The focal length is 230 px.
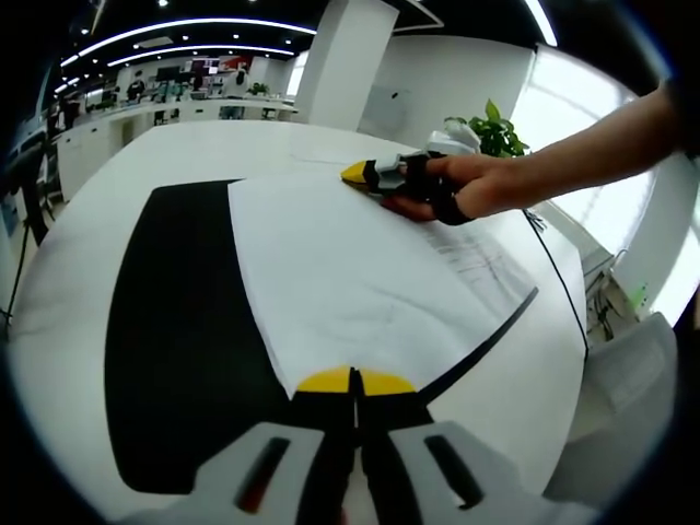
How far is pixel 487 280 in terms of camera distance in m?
0.232

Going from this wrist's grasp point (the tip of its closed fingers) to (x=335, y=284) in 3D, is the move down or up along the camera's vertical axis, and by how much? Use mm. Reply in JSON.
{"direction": "up", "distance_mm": 42}

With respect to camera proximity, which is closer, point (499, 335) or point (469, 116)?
point (499, 335)

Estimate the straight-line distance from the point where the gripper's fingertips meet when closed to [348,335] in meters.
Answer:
0.028

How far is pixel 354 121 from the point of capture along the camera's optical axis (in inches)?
105.31

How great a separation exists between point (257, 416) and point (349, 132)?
1.116m

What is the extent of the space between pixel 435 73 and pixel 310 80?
1.653 m

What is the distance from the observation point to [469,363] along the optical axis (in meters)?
0.148

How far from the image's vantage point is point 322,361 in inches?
4.74

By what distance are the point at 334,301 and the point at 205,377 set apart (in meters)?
0.099

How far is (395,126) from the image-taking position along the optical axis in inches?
111.83

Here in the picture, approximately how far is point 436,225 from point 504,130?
2.500 ft

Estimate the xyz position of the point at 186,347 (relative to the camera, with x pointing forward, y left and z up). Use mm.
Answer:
(100, 95, -49)

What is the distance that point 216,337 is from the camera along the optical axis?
0.370 feet

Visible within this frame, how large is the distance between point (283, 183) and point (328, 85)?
2689 millimetres

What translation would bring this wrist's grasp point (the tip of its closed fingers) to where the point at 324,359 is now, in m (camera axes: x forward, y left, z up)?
(0.006, 0.020, 0.004)

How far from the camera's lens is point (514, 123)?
1669 mm

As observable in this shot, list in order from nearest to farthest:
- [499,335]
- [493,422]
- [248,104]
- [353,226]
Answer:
[493,422], [499,335], [353,226], [248,104]

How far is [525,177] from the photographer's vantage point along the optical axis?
0.163 m

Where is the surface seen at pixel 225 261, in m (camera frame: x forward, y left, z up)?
(0.160, 0.099, 0.001)

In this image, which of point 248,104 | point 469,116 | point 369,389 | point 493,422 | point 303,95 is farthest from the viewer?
point 303,95

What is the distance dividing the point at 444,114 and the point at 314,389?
3.094m

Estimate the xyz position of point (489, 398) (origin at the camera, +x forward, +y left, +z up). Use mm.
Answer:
(125, -100, -100)

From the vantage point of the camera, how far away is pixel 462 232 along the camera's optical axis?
32.0 cm

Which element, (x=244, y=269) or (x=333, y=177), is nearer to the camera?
(x=244, y=269)

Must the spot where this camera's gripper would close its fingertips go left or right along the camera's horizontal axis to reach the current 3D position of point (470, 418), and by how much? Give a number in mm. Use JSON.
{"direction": "right", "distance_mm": 74}
